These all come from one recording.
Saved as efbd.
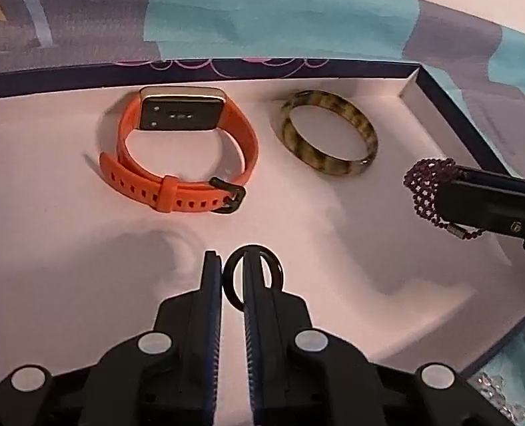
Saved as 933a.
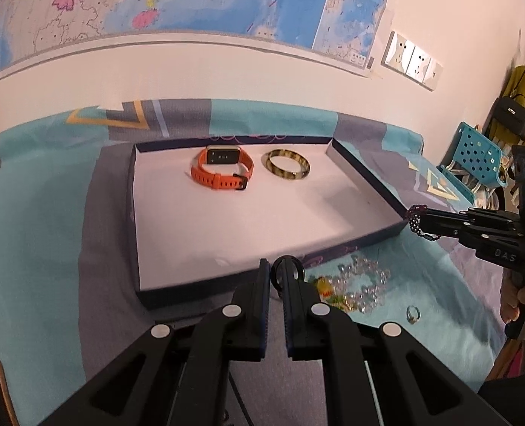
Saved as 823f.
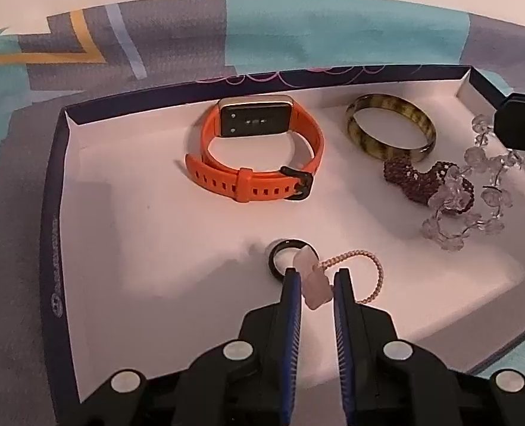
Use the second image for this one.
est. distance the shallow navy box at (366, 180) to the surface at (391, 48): 33 centimetres
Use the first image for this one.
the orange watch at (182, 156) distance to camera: 19 centimetres
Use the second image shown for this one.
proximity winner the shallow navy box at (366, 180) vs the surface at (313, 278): The surface at (313, 278)
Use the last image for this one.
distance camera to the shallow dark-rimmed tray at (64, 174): 17 centimetres
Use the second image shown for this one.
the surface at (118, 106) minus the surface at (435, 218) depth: 10 centimetres
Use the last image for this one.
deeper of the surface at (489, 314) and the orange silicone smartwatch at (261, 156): The orange silicone smartwatch at (261, 156)
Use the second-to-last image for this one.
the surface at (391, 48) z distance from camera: 35 centimetres
